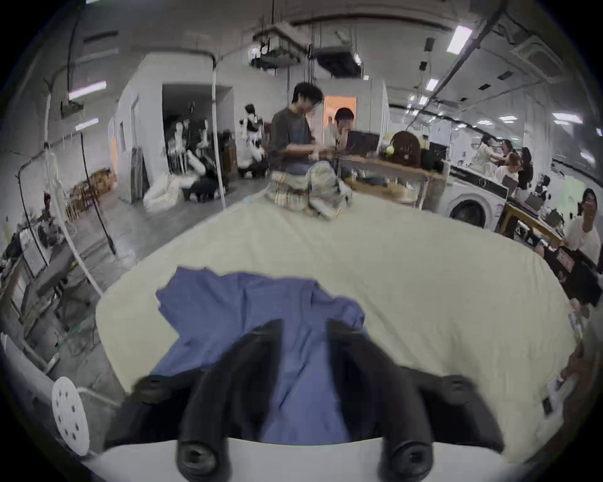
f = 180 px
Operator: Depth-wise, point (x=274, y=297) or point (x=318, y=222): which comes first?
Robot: Weighing point (x=274, y=297) against point (x=318, y=222) for camera distance, the nearer is point (x=274, y=297).
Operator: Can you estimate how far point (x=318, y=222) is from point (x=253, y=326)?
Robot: distance from point (x=253, y=326) to point (x=318, y=222) is roughly 0.400 metres
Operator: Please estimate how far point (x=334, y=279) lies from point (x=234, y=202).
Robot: As the crow flies, point (x=334, y=279) to point (x=234, y=202) is 2.253 metres.
